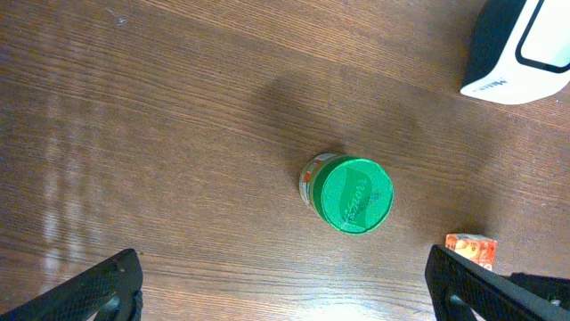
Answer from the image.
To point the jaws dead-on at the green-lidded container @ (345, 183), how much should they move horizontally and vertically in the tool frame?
right 2.0 inches, down 2.0 inches
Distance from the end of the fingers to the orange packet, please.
13.5 inches
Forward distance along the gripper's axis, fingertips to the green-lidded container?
5.4 inches
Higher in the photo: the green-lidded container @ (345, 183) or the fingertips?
the green-lidded container @ (345, 183)
